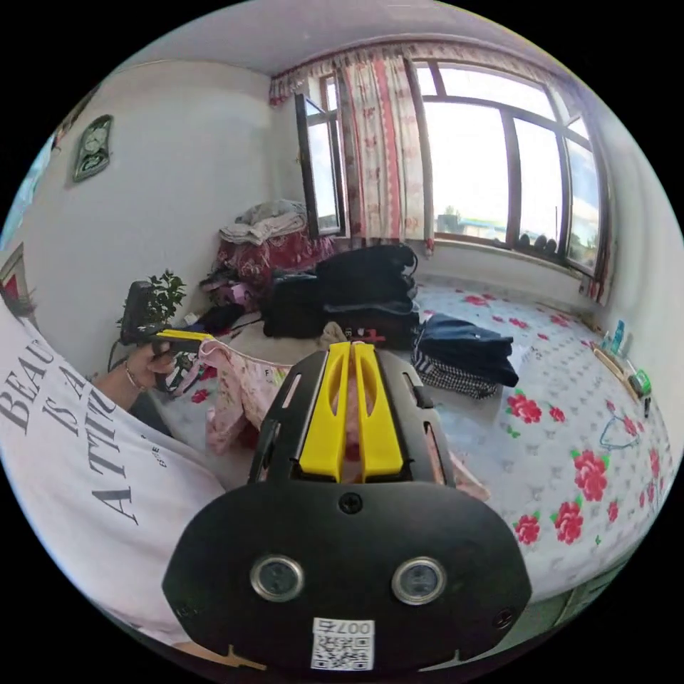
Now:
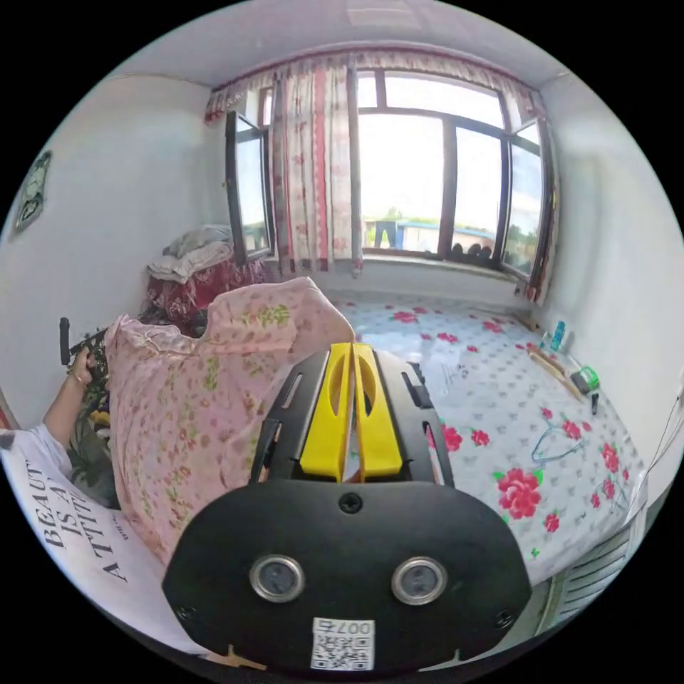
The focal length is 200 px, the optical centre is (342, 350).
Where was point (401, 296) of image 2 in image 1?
[470, 283]
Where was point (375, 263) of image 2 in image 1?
[446, 245]
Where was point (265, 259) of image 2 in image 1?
[334, 237]
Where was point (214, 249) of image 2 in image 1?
[288, 218]
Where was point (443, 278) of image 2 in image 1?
[512, 267]
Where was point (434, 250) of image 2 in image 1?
[502, 239]
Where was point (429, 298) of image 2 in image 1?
[497, 287]
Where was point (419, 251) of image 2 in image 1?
[488, 239]
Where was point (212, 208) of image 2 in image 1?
[283, 186]
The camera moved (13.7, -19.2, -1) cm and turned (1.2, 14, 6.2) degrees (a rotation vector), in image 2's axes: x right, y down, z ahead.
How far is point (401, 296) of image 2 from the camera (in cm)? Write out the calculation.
Match in image 1: (470, 283)
Lens distortion: too large to triangulate
Estimated depth ≈ 190.5 cm
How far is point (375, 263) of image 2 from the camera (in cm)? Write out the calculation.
Match in image 1: (446, 245)
Lens distortion: too large to triangulate
Estimated depth ≈ 179.7 cm
